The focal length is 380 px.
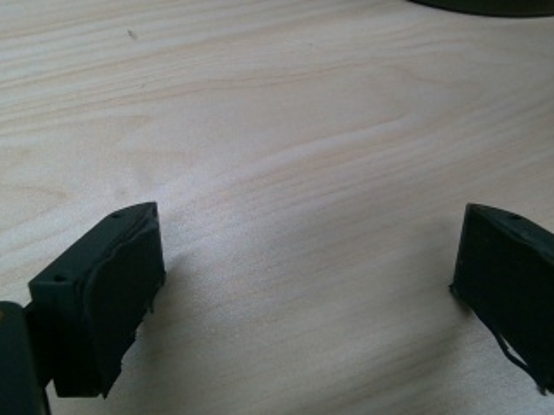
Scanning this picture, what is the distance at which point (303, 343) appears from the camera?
0.10 metres

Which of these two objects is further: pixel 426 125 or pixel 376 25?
pixel 376 25

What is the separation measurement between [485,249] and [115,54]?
0.491 ft

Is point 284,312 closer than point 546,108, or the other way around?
point 284,312

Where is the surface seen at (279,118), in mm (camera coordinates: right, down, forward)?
(1, -32, 137)

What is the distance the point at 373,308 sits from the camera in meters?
0.10

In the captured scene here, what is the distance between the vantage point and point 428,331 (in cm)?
10.3

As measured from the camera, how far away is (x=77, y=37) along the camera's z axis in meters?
0.16

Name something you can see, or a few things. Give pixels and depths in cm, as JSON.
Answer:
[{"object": "table", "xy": [276, 140], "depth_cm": 13.2}]

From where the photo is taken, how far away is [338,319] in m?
0.10

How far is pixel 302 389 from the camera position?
9.5 centimetres

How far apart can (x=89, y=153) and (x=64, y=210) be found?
0.073 feet

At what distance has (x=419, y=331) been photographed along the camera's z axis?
0.336ft

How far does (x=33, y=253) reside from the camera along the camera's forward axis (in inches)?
4.38

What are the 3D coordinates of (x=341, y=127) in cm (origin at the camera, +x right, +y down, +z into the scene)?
(2.3, -2.9, 13.5)

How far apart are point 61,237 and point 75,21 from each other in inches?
4.10

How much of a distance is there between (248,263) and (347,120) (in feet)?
0.21
